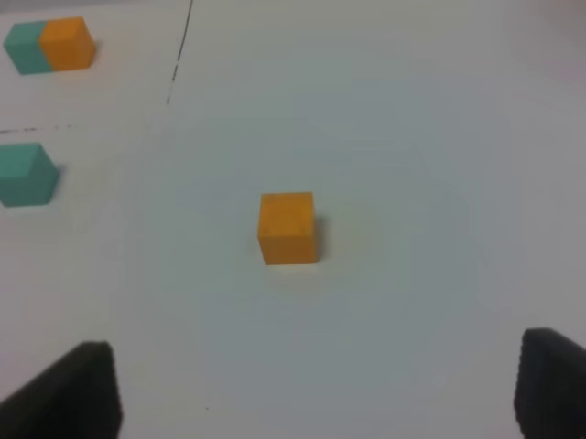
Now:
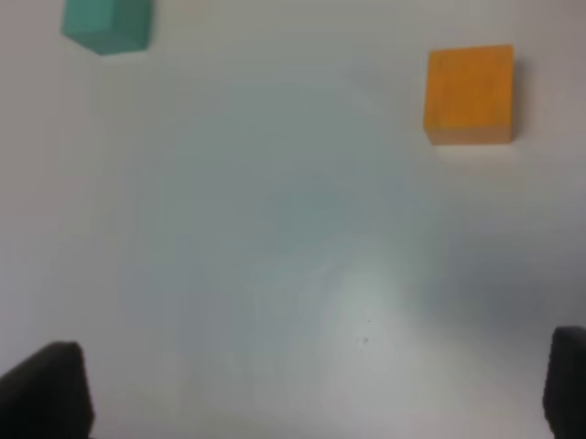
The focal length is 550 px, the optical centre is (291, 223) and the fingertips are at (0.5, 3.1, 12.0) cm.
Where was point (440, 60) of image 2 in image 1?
[268, 199]
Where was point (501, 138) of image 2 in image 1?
[309, 257]
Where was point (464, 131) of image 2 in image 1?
[284, 242]
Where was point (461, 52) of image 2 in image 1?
[281, 196]
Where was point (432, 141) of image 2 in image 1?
[265, 259]
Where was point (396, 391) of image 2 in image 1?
out of view
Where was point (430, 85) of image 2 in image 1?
[262, 212]
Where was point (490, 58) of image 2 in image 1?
[298, 199]
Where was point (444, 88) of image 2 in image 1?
[271, 214]
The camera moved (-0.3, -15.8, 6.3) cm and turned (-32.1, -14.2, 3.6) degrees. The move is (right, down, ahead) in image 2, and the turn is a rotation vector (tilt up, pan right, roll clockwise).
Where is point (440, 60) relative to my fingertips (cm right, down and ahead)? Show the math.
In image 1: (268, 199)
Lens distortion: small
Corrected for the turn = (268, 199) rotated by (32.1, 14.2, -3.6) degrees = (407, -166)
Disparity in y = -166 - 60 = -226 px
Pixels from centre = -166 - 223 = -389 px
Depth = (focal length * move down - pixels from centre * move ahead) / disparity = (550 * (-15.8) - (-389) * 6.3) / (-226) = (-8690 - (-2450.7)) / (-226) = -6239.3 / (-226) = 27.6 cm
Right of the camera = (x - centre x) * depth / focal length = (440 - 291) * 27.6 / 550 = 7.5 cm
Down from the camera = (y - centre y) * depth / focal length = (60 - 223) * 27.6 / 550 = -8.2 cm
From the fingertips = (right, down, depth) - fingertips = (7.5, -8.2, 27.6) - (0.5, 3.1, 12.0) = (7.0, -11.3, 15.6) cm
If I closed now, would that point be between the fingertips? no
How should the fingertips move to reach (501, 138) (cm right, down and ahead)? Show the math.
In image 1: (309, 257)
Lens distortion: small
Corrected for the turn = (309, 257) rotated by (32.1, 14.2, -3.6) degrees = (457, -91)
Disparity in y = -91 - 138 = -229 px
Pixels from centre = -91 - 223 = -314 px
Depth = (focal length * move down - pixels from centre * move ahead) / disparity = (550 * (-15.8) - (-314) * 6.3) / (-229) = (-8690 - (-1978.2)) / (-229) = -6711.8 / (-229) = 29.3 cm
Right of the camera = (x - centre x) * depth / focal length = (501 - 291) * 29.3 / 550 = 11.2 cm
Down from the camera = (y - centre y) * depth / focal length = (138 - 223) * 29.3 / 550 = -4.5 cm
From the fingertips = (right, down, depth) - fingertips = (11.2, -4.5, 29.3) - (0.5, 3.1, 12.0) = (10.7, -7.6, 17.3) cm
If I closed now, would that point be between the fingertips? no
